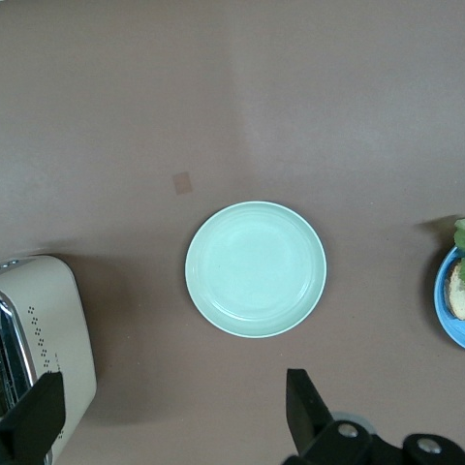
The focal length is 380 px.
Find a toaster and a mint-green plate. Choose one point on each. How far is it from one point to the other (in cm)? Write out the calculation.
Toaster: pixel (6, 319), depth: about 39.3 cm
Mint-green plate: pixel (255, 261), depth: about 54.7 cm
Difference in the image plane: about 28.8 cm
Depth difference = 54.7 - 39.3 = 15.4 cm
Distance = sqrt(difference in the image plane^2 + depth difference^2) = sqrt(28.8^2 + 15.4^2) = 32.7 cm
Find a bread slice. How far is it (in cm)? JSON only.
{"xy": [464, 307], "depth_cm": 53.2}
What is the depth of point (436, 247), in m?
0.54
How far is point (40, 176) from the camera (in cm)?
55.1
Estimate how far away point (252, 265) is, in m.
0.55
